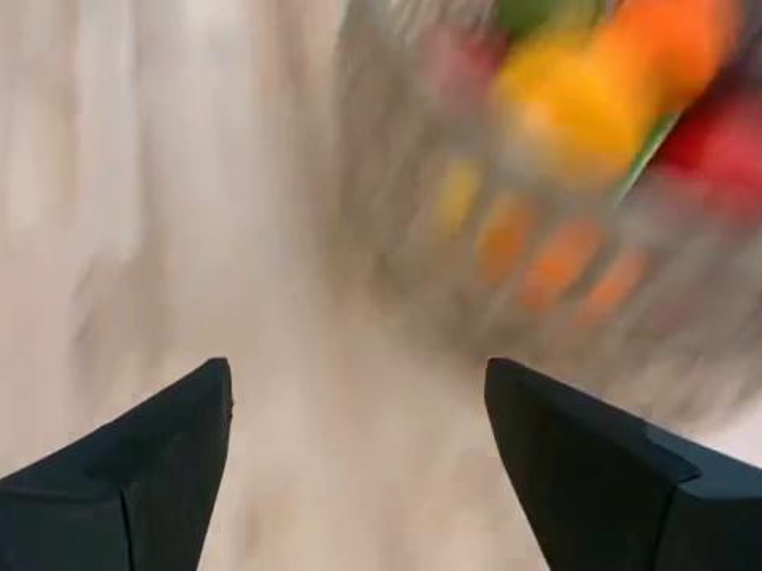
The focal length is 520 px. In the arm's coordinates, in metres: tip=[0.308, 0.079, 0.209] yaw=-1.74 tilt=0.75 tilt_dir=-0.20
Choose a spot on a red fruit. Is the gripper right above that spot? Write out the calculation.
Red fruit: pixel (729, 149)
Going straight down, the gripper lands at: (326, 458)
Gap right in the picture ≈ 0.241 m
Gap up in the picture ≈ 0.171 m
Picture right, in the arm's axes = (cos(yaw), sin(yaw)) = (cos(-1.74), sin(-1.74)) = (-0.168, -0.986)
Picture up, in the arm's axes = (-sin(yaw), cos(yaw)) = (0.986, -0.168)
Move = gap right × picture right + gap up × picture up = 0.241 × (-0.168, -0.986) + 0.171 × (0.986, -0.168) = (0.128, -0.266) m
New position = tip + move = (0.308, 0.079) + (0.128, -0.266) = (0.436, -0.187) m
Length of the move = √(0.128² + (-0.266)²) = 0.295 m
Lined up (within 0.02 m)? 0.295 ≥ 0.02, so no
